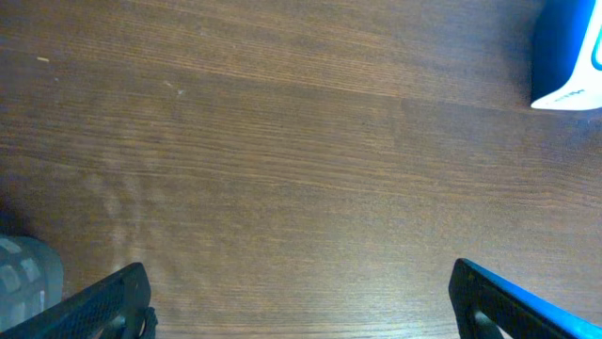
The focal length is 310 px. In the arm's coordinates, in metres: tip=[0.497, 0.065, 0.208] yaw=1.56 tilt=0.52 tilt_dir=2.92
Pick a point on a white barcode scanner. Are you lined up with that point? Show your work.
White barcode scanner: pixel (567, 41)
Spot straight below the gripper: (276, 214)
Gap right in the picture ≈ 0.283 m
Gap up in the picture ≈ 0.172 m
Picture right, in the arm's axes = (cos(yaw), sin(yaw)) = (cos(1.56), sin(1.56)) = (0.011, 1.000)
Picture up, in the arm's axes = (-sin(yaw), cos(yaw)) = (-1.000, 0.011)
Move = gap right × picture right + gap up × picture up = 0.283 × (0.011, 1.000) + 0.172 × (-1.000, 0.011) = (-0.169, 0.285) m
New position = tip + move = (0.497, 0.065) + (-0.169, 0.285) = (0.328, 0.350) m
Distance to move = √((-0.169)² + 0.285²) = 0.331 m
Lined up (within 0.02 m)? 0.331 ≥ 0.02, so no
